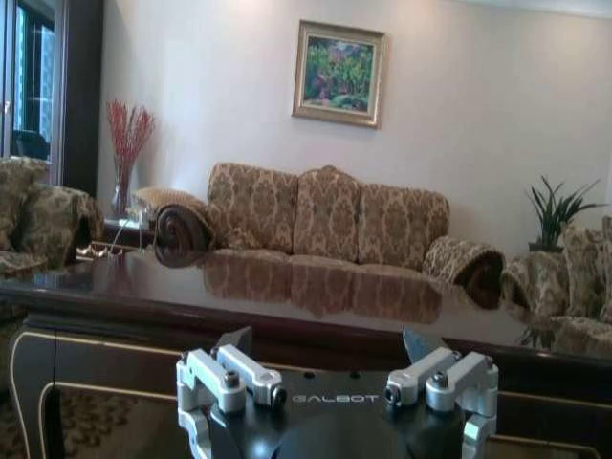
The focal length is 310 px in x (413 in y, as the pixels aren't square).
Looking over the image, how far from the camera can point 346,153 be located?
2910 millimetres

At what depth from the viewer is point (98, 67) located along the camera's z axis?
2.82 m

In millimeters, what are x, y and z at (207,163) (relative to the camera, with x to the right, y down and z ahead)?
(-956, -492, 2912)

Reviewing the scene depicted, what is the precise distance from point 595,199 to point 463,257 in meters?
1.95

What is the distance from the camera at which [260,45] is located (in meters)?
2.88

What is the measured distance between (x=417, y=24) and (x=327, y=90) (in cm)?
94.5

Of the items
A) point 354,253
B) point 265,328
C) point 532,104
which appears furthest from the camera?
point 532,104

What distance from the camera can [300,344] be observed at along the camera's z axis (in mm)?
832

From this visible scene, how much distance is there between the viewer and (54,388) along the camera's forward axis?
0.83 m

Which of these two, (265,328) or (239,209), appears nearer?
(265,328)

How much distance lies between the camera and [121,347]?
2.732 feet

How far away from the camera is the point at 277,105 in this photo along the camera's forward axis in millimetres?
2900

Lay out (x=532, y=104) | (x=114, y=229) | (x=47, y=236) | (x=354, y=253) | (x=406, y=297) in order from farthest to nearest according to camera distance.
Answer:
1. (x=532, y=104)
2. (x=354, y=253)
3. (x=114, y=229)
4. (x=47, y=236)
5. (x=406, y=297)

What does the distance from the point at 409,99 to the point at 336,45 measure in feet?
2.56

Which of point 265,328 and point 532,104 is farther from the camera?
point 532,104

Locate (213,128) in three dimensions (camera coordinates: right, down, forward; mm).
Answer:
(-901, -740, 2908)

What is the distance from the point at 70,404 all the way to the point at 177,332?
892 millimetres

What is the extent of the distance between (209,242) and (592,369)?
1918mm

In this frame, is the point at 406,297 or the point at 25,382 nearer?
the point at 25,382

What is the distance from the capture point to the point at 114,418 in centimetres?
126.5

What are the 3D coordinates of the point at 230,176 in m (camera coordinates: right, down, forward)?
(-0.665, -0.364, 2.618)

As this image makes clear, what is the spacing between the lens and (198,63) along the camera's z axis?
9.470 feet

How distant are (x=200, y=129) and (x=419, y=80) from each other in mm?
2070
